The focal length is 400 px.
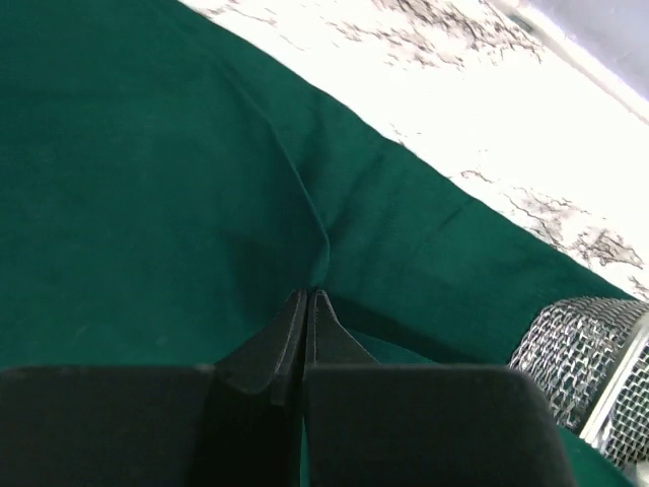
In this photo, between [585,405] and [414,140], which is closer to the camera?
[585,405]

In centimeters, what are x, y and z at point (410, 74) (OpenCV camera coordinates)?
(4.1, -8.7, 19.8)

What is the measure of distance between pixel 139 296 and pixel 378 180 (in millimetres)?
125

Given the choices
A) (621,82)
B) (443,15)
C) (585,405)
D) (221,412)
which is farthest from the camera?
(621,82)

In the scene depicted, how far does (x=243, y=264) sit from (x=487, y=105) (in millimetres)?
150

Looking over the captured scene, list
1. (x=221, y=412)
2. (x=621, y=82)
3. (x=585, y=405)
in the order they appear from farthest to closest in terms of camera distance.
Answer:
(x=621, y=82) → (x=585, y=405) → (x=221, y=412)

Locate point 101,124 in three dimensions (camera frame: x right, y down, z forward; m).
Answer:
(-0.098, -0.054, 0.171)

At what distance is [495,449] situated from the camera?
2.9 centimetres

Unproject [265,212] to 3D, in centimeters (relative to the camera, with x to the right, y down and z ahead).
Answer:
(-2.9, -1.7, 18.7)

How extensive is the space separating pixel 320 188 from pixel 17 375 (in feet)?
0.535

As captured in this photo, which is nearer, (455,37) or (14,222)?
(14,222)

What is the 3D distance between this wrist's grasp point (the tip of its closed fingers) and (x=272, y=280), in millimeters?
47

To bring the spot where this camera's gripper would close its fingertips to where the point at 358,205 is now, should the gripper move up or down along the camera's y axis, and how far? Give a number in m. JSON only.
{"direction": "up", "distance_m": 0.040}

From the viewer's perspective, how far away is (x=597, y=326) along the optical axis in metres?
0.178

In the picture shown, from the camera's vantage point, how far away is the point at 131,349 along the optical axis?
18.3cm

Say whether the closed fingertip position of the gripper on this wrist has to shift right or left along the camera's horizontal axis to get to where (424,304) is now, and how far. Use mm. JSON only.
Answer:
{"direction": "right", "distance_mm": 57}

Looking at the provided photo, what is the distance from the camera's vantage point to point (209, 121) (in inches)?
7.01

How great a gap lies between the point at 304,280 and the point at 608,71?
205 millimetres

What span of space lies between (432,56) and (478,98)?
0.033 metres

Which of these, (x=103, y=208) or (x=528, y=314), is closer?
(x=103, y=208)

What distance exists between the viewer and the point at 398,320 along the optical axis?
20.6cm

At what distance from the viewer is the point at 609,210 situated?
0.756 feet

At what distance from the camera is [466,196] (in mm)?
209

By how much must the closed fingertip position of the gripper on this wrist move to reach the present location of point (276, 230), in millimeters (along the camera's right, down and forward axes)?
(-18, -27, 39)

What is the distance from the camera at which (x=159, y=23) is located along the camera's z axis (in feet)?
0.549

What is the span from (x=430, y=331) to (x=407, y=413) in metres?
0.188

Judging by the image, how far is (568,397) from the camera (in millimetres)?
171
